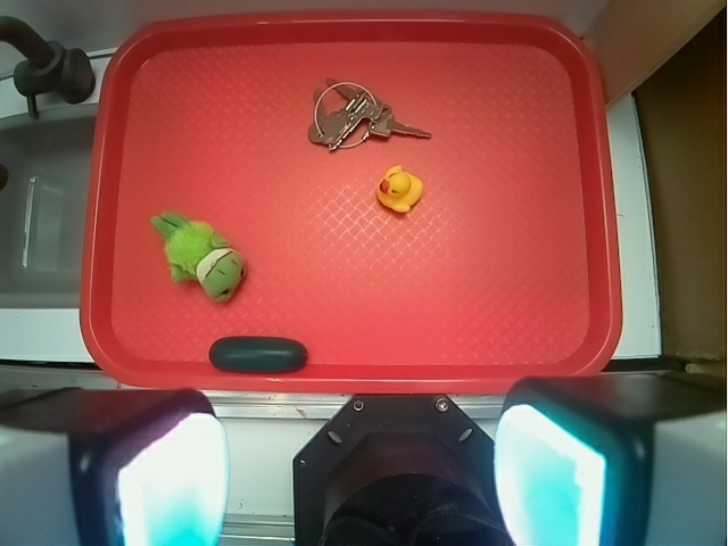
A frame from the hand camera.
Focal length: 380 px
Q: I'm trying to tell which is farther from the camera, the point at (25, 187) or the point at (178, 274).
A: the point at (25, 187)
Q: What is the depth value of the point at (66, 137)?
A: 31.9 cm
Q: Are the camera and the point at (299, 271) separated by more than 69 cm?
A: no
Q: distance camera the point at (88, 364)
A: 30.1 cm
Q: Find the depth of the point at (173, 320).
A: 29.4 cm
